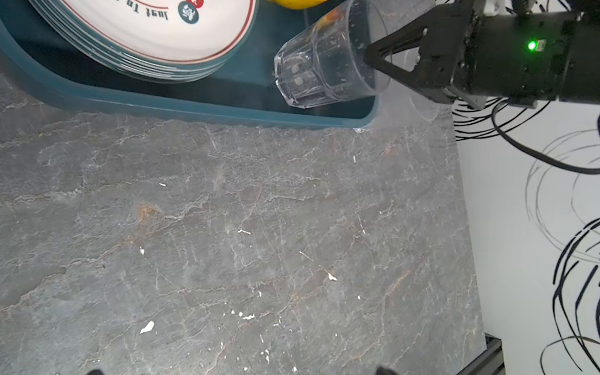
How far off is the spot at pixel x=243, y=315 from whoever took this picture in m? 0.314
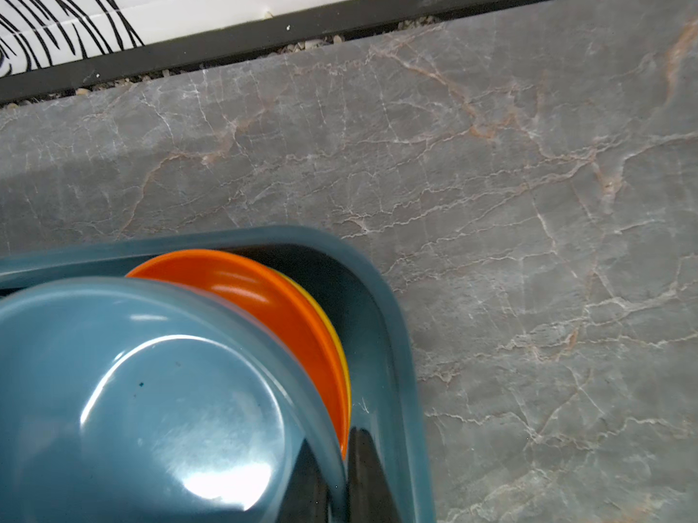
How far off is the spot at pixel x=232, y=55 from whoever took this picture in m? 0.237
